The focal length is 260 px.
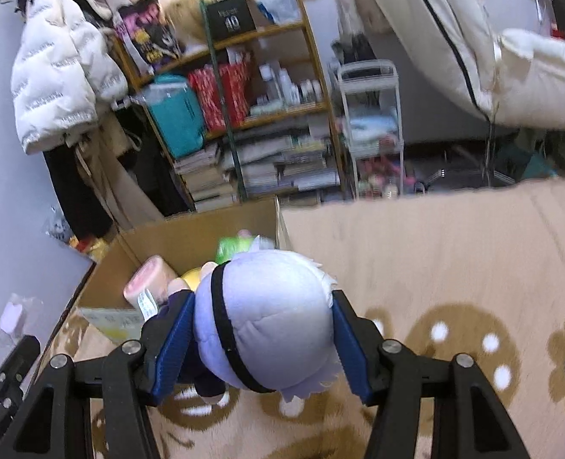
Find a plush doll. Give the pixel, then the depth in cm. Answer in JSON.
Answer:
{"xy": [263, 320], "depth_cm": 9.4}

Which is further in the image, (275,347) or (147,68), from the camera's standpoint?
(147,68)

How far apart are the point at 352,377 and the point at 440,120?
56.89 inches

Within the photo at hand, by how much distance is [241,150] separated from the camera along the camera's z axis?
1045mm

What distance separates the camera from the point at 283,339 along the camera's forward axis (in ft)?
0.307

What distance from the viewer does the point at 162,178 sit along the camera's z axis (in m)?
1.120

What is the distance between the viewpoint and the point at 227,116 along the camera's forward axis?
0.840 metres

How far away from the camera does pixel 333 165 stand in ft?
3.528

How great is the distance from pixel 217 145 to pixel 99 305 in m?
0.866

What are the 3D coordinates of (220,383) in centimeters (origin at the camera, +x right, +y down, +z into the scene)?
(-3.0, 7.9, 11.6)

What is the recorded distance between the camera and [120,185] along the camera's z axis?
95.9 centimetres

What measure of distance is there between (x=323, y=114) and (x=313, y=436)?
100.8 centimetres

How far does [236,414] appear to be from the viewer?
0.743 feet

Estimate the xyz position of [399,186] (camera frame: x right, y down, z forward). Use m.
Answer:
(0.470, -0.169, 0.976)

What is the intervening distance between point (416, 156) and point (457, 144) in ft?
0.903

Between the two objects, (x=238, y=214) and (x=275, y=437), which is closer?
(x=275, y=437)

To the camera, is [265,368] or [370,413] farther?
[370,413]

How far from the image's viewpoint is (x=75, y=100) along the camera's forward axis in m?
0.550
